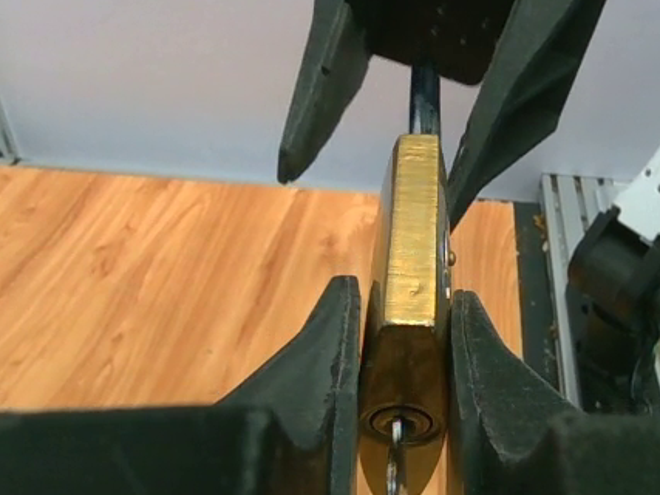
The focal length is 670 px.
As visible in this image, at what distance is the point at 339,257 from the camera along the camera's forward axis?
0.713 m

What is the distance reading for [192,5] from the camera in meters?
0.780

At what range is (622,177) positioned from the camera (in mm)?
809

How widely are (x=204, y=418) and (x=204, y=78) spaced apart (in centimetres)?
83.8

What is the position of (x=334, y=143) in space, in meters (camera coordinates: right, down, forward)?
(0.008, -0.134, 0.854)

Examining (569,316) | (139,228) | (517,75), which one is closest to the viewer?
(517,75)

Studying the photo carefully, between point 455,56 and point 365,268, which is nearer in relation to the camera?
point 455,56

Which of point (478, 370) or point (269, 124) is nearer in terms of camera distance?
point (478, 370)

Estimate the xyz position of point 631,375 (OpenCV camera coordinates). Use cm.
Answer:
(25.4, 10.8, 54.0)

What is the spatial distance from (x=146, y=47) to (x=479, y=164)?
2.423 feet

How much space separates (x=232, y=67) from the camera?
2.688ft

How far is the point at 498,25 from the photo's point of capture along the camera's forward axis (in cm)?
20.4

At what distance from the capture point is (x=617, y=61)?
718 millimetres

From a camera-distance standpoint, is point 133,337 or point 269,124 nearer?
point 133,337

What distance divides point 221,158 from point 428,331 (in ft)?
2.710

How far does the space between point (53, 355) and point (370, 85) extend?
442 mm

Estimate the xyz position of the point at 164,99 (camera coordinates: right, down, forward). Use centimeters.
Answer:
(-20.6, -18.7, 86.5)

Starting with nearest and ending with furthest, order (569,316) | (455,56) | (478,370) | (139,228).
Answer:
1. (478,370)
2. (455,56)
3. (569,316)
4. (139,228)

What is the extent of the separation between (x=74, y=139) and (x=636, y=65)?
0.722 metres

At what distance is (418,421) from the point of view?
115 millimetres

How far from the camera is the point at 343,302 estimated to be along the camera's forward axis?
0.391ft

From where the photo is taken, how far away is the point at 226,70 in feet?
2.700

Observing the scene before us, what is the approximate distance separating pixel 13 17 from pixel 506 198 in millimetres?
643
